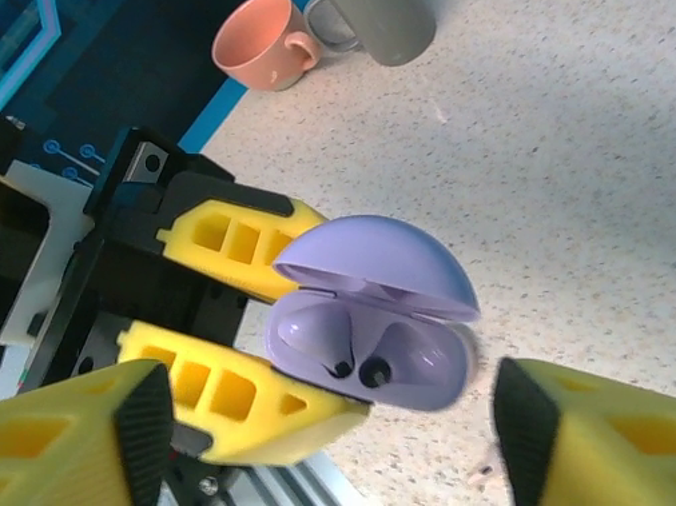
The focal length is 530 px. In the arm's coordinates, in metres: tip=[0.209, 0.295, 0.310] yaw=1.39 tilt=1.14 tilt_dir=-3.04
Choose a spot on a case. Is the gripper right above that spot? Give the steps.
Case: at (370, 326)
Spot straight below the gripper: (411, 418)
Offset right in the picture ≈ -0.002 m
Offset up in the picture ≈ 0.018 m
Picture right, in the arm's axes = (cos(yaw), sin(yaw)) = (cos(1.39), sin(1.39)) = (0.180, 0.984)
Picture up, in the arm's axes = (-sin(yaw), cos(yaw)) = (-0.984, 0.180)
Move = offset right × picture right + offset up × picture up = -0.002 × (0.180, 0.984) + 0.018 × (-0.984, 0.180) = (-0.018, 0.001) m
Target = tip + move = (0.209, 0.295) + (-0.018, 0.001) = (0.191, 0.296) m
Length of the move = √((-0.018)² + 0.001²) = 0.018 m
Lined up (within 0.02 m)? 0.018 < 0.02, so yes
